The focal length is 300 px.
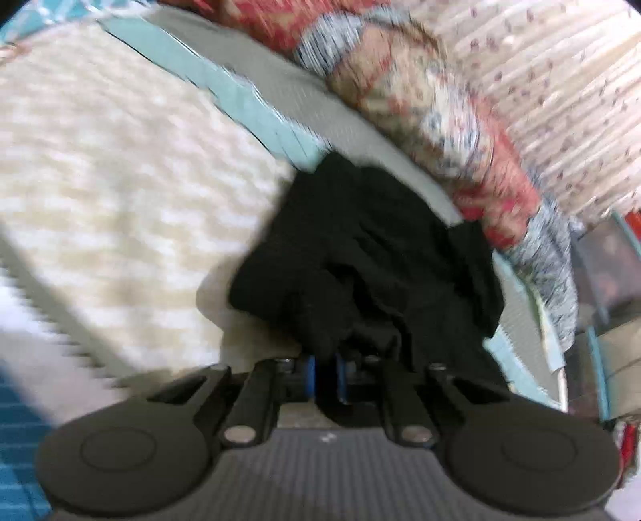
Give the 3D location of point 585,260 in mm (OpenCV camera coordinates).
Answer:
(1157, -66, 971)

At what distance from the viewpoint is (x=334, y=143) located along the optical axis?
1.248 ft

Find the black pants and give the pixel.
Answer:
(360, 249)

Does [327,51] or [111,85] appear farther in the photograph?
[327,51]

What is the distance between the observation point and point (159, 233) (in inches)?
6.64

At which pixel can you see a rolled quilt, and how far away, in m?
(440, 104), 0.483 m

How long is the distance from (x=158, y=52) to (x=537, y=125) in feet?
4.465

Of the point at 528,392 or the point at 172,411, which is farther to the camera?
the point at 528,392

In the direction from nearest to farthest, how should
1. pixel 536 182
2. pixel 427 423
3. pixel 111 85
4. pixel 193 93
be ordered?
pixel 427 423
pixel 111 85
pixel 193 93
pixel 536 182

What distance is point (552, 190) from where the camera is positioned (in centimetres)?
112.4

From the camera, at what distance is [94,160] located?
0.154 metres

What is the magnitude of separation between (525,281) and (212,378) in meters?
0.876

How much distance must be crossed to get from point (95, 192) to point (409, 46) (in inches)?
29.92

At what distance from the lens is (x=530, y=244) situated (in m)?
0.645

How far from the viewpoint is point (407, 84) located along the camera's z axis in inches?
17.87

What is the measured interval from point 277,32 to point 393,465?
573 mm

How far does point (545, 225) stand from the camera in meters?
0.659

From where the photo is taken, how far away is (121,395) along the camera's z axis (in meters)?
0.118

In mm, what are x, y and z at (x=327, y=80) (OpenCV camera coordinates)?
(-2, -346, 449)
